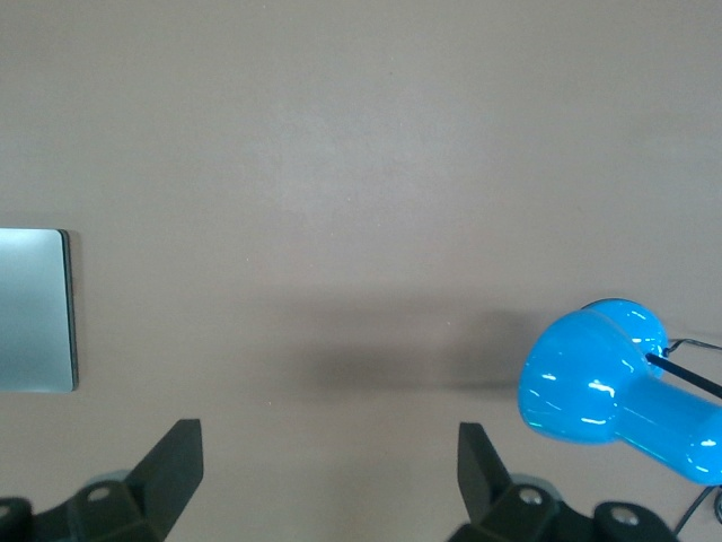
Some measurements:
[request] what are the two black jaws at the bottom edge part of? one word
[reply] Gripper
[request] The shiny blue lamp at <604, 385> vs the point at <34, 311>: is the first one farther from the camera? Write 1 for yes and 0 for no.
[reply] 0
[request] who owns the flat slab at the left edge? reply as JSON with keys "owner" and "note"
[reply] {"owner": null, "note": "can't tell who owns it from the photo"}
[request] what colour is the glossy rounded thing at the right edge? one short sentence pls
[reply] It's bright blue.
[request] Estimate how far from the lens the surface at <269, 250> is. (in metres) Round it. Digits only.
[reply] 0.55
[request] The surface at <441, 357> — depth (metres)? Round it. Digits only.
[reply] 0.57
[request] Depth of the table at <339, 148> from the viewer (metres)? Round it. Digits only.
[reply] 0.54
